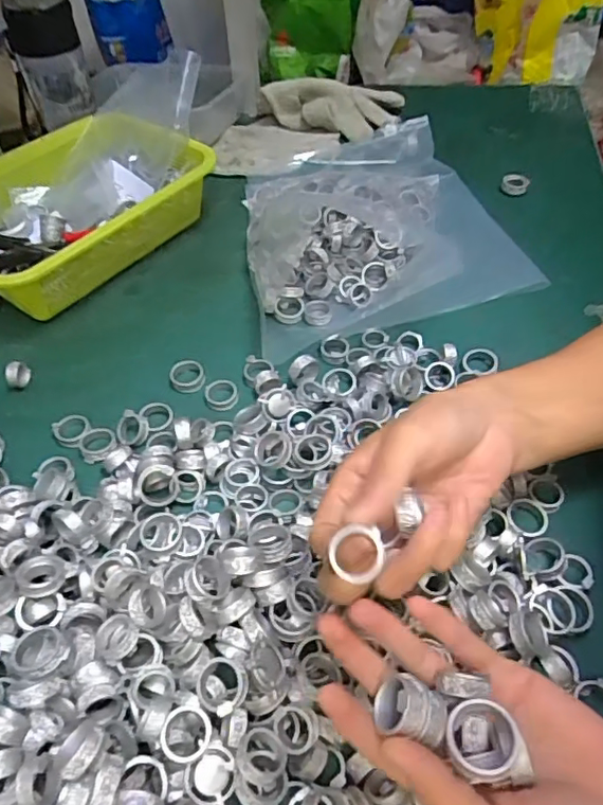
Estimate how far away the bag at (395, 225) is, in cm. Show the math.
Edge pixels: (261, 355), (543, 273)
True span ~ 30.5 cm
Span in pixels = sqrt((543 - 261)**2 + (355 - 273)**2) = 294 px
Focal length ~ 600 px
Depth = focal length * true span / span in pixels = 600 * 30.5 / 294 = 62.2 cm
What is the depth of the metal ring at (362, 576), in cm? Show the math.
Edge pixels: (356, 524), (356, 586)
True span ~ 2.5 cm
Span in pixels = 586 - 524 = 62 px
Depth = focal length * true span / span in pixels = 600 * 2.5 / 62 = 24.2 cm
